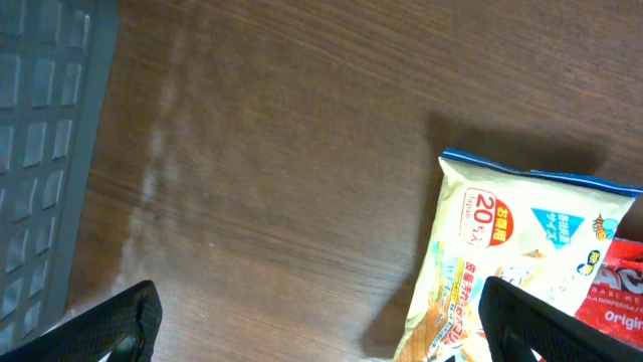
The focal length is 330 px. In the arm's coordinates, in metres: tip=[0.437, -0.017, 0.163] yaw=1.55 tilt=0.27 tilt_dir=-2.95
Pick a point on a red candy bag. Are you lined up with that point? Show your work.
Red candy bag: pixel (610, 311)
Going straight down, the gripper lands at: (333, 183)
Gap right in the picture ≈ 0.208 m
Gap up in the picture ≈ -0.086 m
Picture right, in the arm's axes = (cos(yaw), sin(yaw)) = (cos(1.55), sin(1.55)) = (0.021, 1.000)
Picture up, in the arm's axes = (-sin(yaw), cos(yaw)) = (-1.000, 0.021)
Move = gap right · picture right + gap up · picture up = 0.208 · (0.021, 1.000) + (-0.086) · (-1.000, 0.021) = (0.090, 0.206) m
Target = tip + move = (0.437, -0.017) + (0.090, 0.206) = (0.527, 0.189) m
Length of the move = √(0.090² + 0.206²) = 0.225 m
Lined up (within 0.02 m)? 0.225 ≥ 0.02, so no
